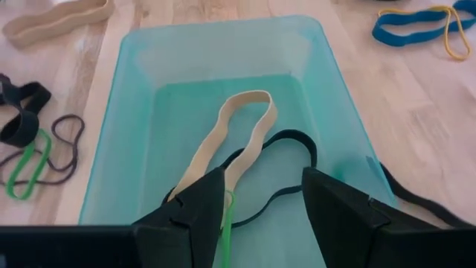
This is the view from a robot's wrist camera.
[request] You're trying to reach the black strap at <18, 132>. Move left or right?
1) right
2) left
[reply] 2
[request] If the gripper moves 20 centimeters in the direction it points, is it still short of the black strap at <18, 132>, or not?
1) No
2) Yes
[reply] 1
